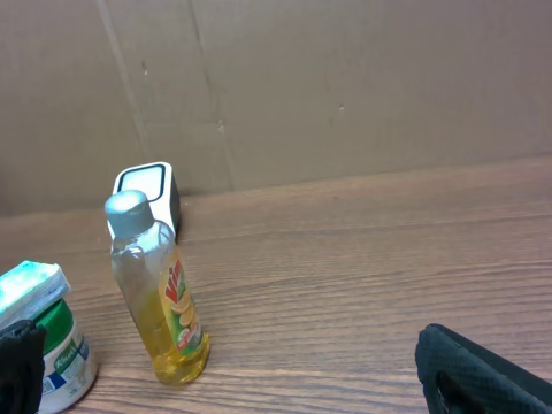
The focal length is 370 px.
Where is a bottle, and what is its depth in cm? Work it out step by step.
Pixel: (146, 262)
Edges: (124, 297), (185, 276)
Apparent size = √((185 − 124)² + (297 − 276)²) = 65 px
Actual size ≈ 4.7 cm
Depth = focal length × actual size ÷ apparent size = 370 × 4.7 ÷ 65 = 26.8 cm
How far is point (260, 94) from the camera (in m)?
0.58
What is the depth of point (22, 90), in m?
0.65
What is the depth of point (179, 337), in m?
0.29
